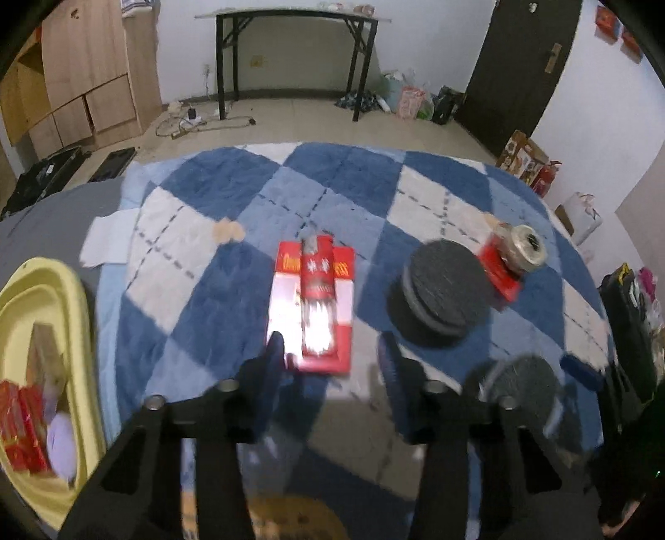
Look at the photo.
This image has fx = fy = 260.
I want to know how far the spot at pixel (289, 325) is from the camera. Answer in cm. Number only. 15.5
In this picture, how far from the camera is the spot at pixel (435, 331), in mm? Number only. 152
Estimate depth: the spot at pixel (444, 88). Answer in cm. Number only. 147.7
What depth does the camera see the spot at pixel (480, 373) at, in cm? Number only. 17.0
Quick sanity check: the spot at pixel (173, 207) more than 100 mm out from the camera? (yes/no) Yes
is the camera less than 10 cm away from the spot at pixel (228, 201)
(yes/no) No
